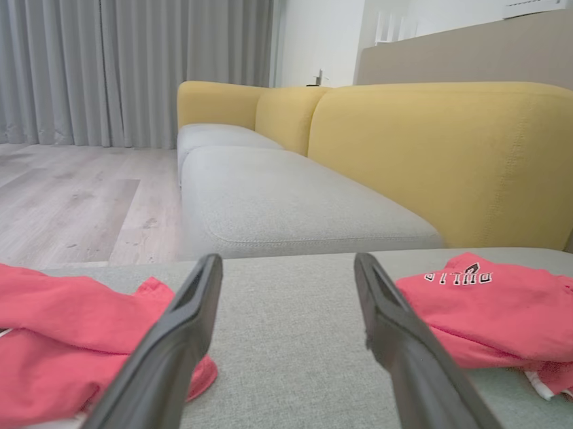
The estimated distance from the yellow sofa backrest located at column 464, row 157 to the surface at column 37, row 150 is 338 centimetres.
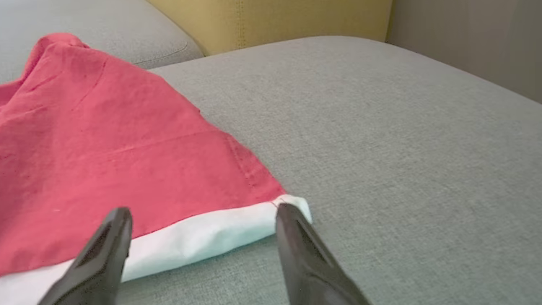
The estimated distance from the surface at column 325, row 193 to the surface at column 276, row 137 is 7 centimetres.
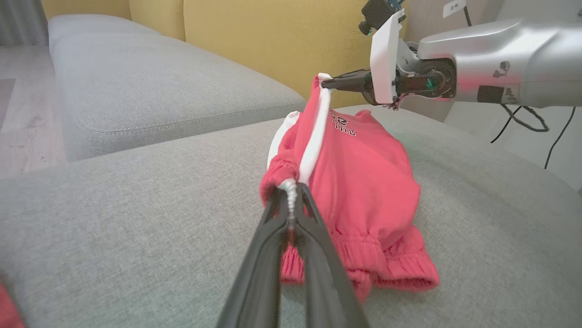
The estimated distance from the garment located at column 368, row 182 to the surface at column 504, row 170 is 34 centimetres.
